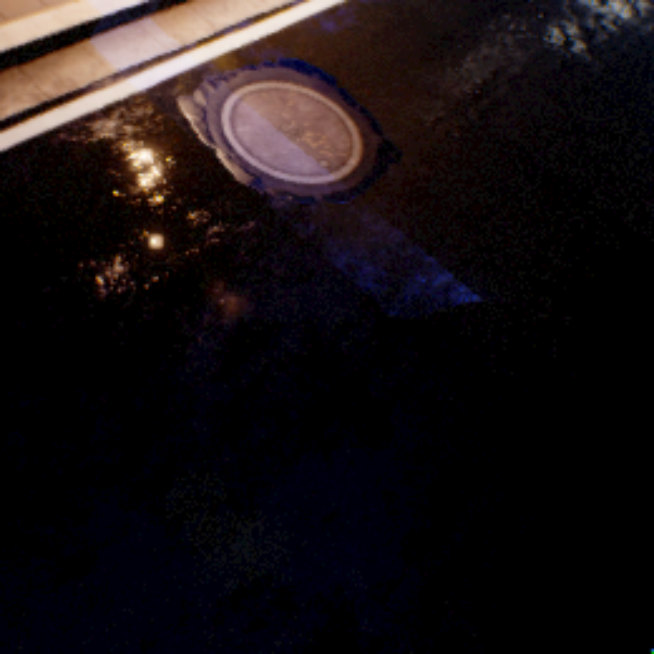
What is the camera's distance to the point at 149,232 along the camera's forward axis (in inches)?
187

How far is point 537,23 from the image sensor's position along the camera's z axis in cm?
763

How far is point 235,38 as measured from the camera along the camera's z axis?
6.07 metres

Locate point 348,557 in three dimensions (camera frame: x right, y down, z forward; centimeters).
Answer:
(7, 103, 411)

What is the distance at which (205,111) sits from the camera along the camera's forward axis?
18.0ft

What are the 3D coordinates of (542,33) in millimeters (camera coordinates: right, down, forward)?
(2020, -2811, 7546)

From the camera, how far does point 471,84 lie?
22.0 feet

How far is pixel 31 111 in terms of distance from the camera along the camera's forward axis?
4960 mm

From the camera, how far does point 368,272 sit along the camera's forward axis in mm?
5146

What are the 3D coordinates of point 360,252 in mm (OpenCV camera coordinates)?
(194, -509, 5221)

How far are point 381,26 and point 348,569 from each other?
4.63m

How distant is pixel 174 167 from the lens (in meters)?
5.11

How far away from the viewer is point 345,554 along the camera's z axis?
4117mm
